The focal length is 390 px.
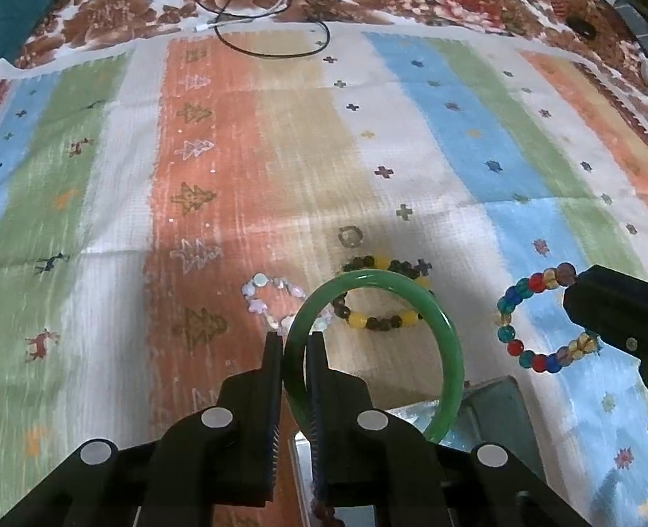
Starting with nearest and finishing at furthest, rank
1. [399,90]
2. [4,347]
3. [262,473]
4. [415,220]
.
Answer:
1. [262,473]
2. [4,347]
3. [415,220]
4. [399,90]

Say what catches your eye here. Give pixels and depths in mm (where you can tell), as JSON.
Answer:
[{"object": "small ring", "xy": [350, 234]}, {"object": "yellow-and-dark bead bracelet", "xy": [375, 321]}, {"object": "clear box", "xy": [495, 403]}, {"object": "striped cloth", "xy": [192, 138], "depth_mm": 388}, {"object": "green bangle", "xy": [451, 340]}, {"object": "pale pink bead bracelet", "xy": [258, 304]}]

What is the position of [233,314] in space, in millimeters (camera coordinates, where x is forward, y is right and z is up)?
(287, -68, -39)

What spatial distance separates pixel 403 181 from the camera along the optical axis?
0.382m

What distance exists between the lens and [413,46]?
0.569m

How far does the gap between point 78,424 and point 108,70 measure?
0.494 metres

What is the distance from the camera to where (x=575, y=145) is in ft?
1.570

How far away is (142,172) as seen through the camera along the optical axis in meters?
0.356

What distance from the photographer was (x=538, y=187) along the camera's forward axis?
1.329 feet

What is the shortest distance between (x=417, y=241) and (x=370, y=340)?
107 mm

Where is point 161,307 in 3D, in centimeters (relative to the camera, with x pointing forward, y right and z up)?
(28.1, -12.6, -3.5)

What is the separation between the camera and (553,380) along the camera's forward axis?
0.276 m

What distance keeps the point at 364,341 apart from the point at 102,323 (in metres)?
0.205

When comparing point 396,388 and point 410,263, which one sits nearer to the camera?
point 396,388

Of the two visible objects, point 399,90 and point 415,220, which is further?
point 399,90

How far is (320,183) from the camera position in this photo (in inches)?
14.60

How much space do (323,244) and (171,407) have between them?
182 mm

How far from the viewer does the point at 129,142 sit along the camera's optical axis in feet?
1.240
